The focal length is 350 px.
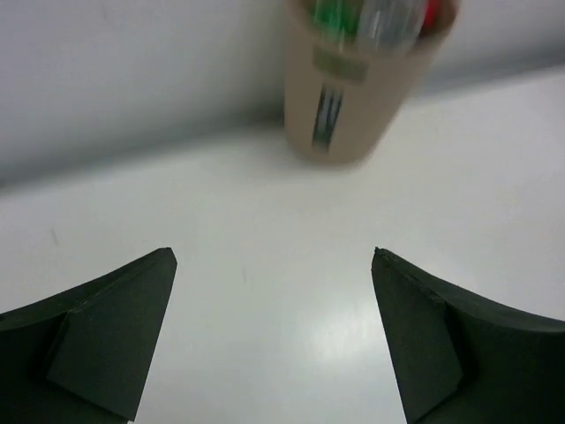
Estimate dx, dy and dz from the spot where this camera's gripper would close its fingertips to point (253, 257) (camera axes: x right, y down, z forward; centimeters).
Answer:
(-4.0, 4.7, 36.0)

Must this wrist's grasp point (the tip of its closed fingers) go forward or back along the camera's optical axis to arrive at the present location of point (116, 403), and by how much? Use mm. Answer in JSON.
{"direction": "back", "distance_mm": 50}

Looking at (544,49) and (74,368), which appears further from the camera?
(544,49)

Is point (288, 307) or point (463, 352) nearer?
point (463, 352)

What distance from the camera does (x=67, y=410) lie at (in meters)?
0.08

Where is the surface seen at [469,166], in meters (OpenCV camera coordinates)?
(0.321, -0.081, 0.602)

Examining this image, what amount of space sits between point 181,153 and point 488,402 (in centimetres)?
58.0

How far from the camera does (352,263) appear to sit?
513mm

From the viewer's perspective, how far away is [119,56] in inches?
17.34

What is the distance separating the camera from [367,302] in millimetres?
489

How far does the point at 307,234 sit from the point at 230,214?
0.12 m

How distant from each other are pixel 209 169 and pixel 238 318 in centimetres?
24.7

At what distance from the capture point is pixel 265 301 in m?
0.48

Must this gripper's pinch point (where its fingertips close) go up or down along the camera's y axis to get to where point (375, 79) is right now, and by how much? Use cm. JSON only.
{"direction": "up", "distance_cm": 15.6}

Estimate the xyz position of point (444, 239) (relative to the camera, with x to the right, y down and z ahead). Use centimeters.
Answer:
(24.8, 4.2, 53.7)

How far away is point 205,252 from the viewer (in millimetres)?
509

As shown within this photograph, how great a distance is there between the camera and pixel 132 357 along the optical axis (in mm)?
110

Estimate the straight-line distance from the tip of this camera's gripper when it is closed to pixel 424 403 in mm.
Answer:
78

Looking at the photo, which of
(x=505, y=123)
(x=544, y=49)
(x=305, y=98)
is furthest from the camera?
(x=544, y=49)

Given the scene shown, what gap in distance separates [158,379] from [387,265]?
0.41m

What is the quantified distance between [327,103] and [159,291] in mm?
329

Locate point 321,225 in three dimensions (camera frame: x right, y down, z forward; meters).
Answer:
(0.056, 0.020, 0.537)

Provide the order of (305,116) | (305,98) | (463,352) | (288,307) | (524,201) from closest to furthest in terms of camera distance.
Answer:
(463,352) < (305,98) < (305,116) < (288,307) < (524,201)

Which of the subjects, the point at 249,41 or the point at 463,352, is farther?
the point at 249,41

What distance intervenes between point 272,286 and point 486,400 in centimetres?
43.3

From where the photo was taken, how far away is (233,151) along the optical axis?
23.31 inches

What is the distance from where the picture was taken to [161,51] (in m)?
0.45
